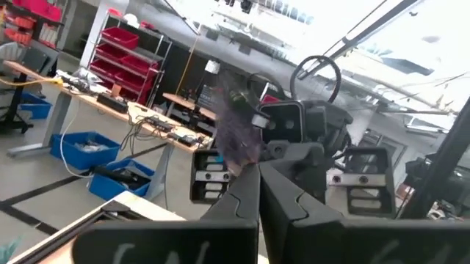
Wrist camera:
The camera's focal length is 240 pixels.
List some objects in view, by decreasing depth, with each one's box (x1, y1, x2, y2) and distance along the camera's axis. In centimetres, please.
1. metal shelving rack: [87, 12, 173, 107]; 470.6 cm
2. red plastic bin: [96, 43, 128, 62]; 457.5 cm
3. red plastic bin: [115, 72, 153, 92]; 457.3 cm
4. red plastic bin: [90, 59, 122, 80]; 457.1 cm
5. red plastic bin: [102, 27, 139, 49]; 457.0 cm
6. red plastic bin: [121, 55, 159, 76]; 455.7 cm
7. blue plastic bin: [18, 93, 52, 120]; 272.5 cm
8. blue plastic bin: [51, 132, 120, 170]; 230.0 cm
9. wooden workbench: [4, 61, 212, 153]; 222.2 cm
10. black power strip: [148, 117, 174, 133]; 208.1 cm
11. blue plastic bin: [89, 159, 154, 200]; 207.0 cm
12. black power strip: [97, 93, 129, 114]; 199.8 cm
13. wooden workbench: [7, 191, 269, 264]; 77.4 cm

